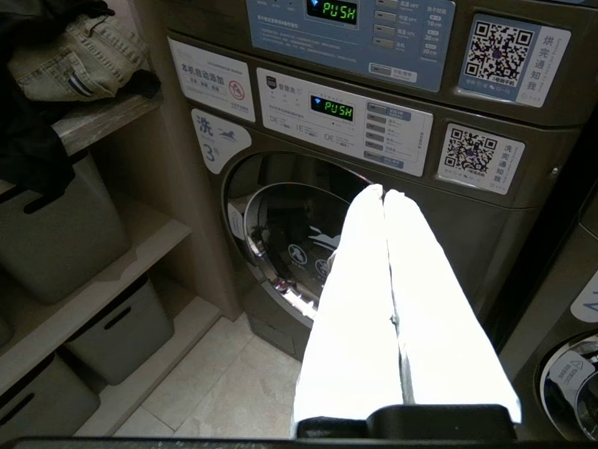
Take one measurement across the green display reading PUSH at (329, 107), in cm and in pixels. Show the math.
Real size ≈ 6.8 cm
Edges: (310, 102), (352, 114)
Apparent size = √((352 - 310)² + (114 - 102)²) = 44 px
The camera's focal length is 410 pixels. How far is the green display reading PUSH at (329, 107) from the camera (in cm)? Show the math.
Distance from the camera = focal length · real size / apparent size = 410 · 6.8 / 44 = 63.4 cm
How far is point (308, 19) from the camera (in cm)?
52.8
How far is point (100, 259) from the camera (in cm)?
100.4
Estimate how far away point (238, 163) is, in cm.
82.2
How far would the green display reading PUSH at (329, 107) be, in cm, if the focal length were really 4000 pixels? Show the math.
Distance from the camera = focal length · real size / apparent size = 4000 · 6.8 / 44 = 618.2 cm
